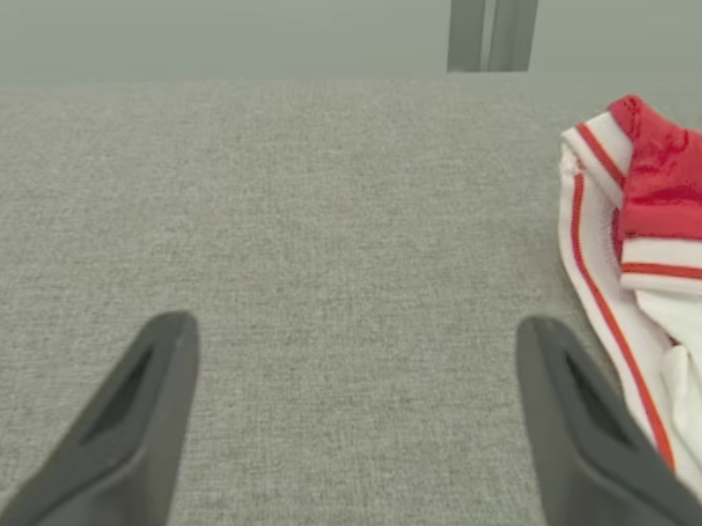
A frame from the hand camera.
[INFO] the spot at (393, 17) or the spot at (96, 181) farther away: spot at (393, 17)
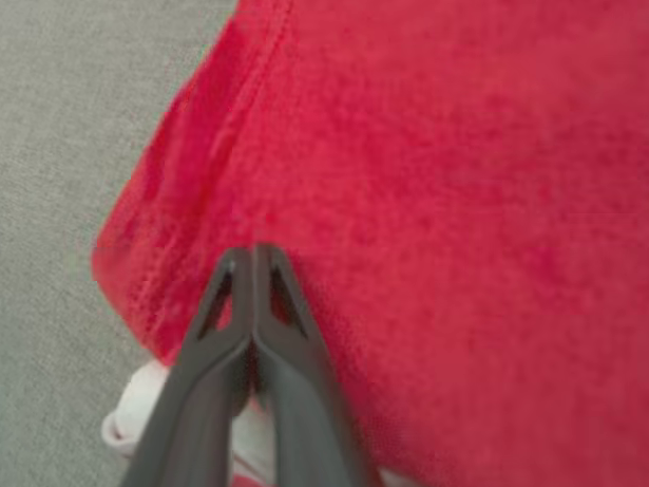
[INFO] the spot at (135, 119) or the spot at (29, 145) farther away: spot at (29, 145)
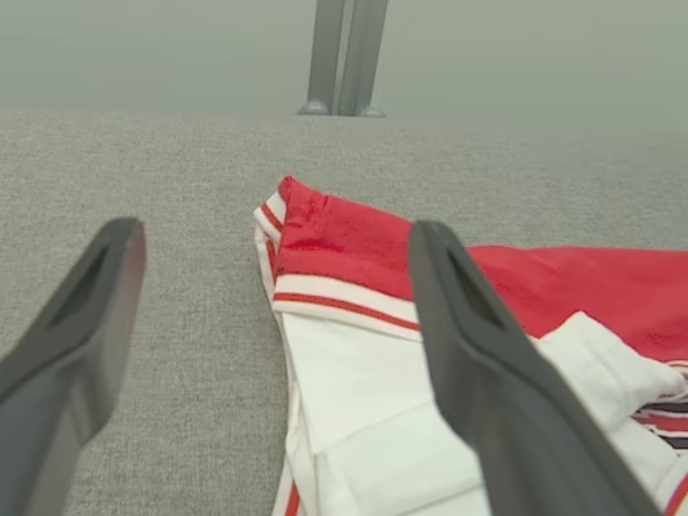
[INFO] the spot at (225, 157) or the spot at (516, 102) farther away: spot at (516, 102)
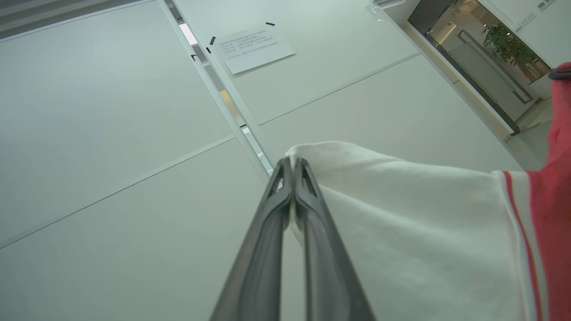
[INFO] the spot at (139, 148) or the spot at (301, 29) farther away: spot at (301, 29)
